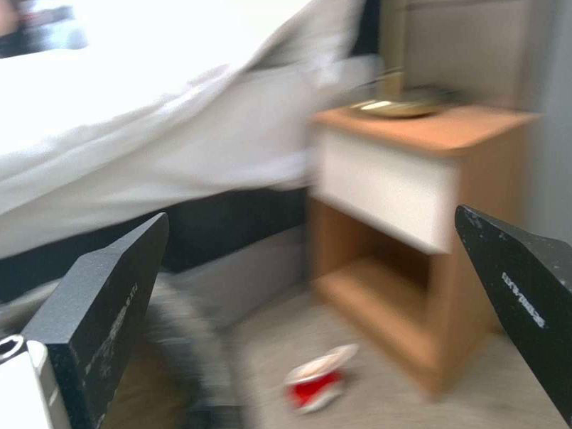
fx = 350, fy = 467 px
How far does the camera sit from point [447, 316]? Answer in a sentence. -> It's roughly 699mm from the lens.
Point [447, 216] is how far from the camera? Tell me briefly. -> 617mm.
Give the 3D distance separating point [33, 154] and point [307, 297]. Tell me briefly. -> Close to 720mm.
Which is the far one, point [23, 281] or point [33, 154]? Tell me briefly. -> point [23, 281]
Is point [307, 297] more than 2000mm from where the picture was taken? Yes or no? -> No.
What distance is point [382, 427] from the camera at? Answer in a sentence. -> The depth is 689mm.
